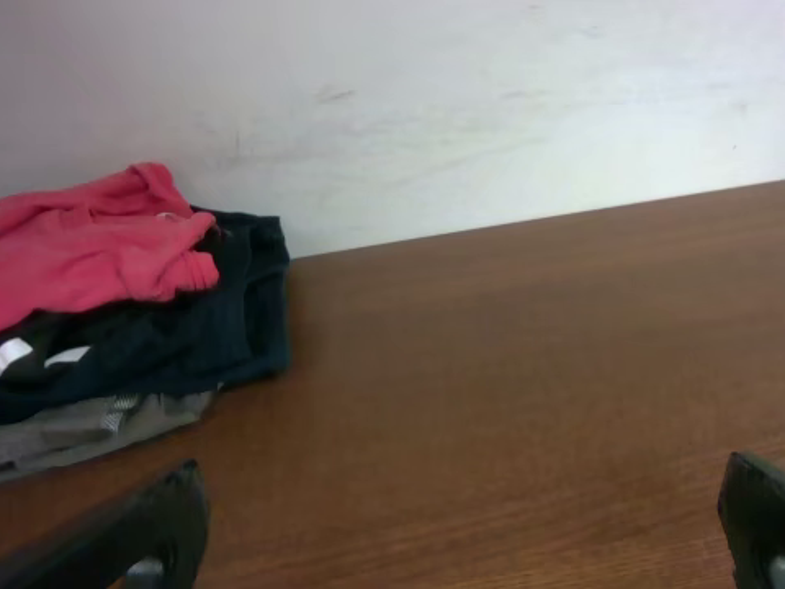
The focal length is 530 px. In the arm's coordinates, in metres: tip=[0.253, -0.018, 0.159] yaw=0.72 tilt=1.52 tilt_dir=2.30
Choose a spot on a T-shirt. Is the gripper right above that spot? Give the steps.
T-shirt: pixel (67, 254)
Where the gripper would land: below the image
Error right in the image: about -0.294 m
Error up in the image: about 0.276 m
Image right, in the arm's axes = (cos(yaw), sin(yaw)) = (cos(0.72), sin(0.72)) = (0.752, 0.659)
Image up, in the arm's axes = (-sin(yaw), cos(yaw)) = (-0.659, 0.752)
Move = error right * image right + error up * image up = -0.294 * (0.752, 0.659) + 0.276 * (-0.659, 0.752) = (-0.403, 0.014) m
Target = tip + move = (0.253, -0.018) + (-0.403, 0.014) = (-0.150, -0.004) m
Distance to move = sqrt((-0.403)^2 + 0.014^2) = 0.403 m
Lined up (within 0.02 m)? 0.403 >= 0.02, so no
